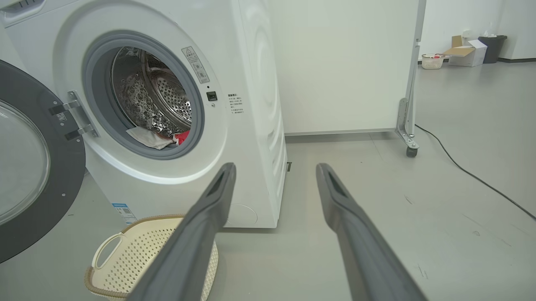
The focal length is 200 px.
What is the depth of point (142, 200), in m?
0.651
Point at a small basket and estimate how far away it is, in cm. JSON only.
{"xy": [110, 279], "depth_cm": 49.4}
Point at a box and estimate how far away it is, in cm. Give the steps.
Pixel: (467, 54)
Edges: (449, 48), (483, 57)
Span in pixels = sqrt((483 - 449)^2 + (57 - 48)^2) = 35 px
Physical span ≈ 37.8 cm
Distance from the camera = focal length * physical span / span in pixels = 200 * 37.8 / 35 = 216.0 cm
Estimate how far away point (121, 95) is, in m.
0.564
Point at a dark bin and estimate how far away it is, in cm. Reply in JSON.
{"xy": [490, 59], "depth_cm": 223.7}
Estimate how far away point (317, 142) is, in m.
1.142
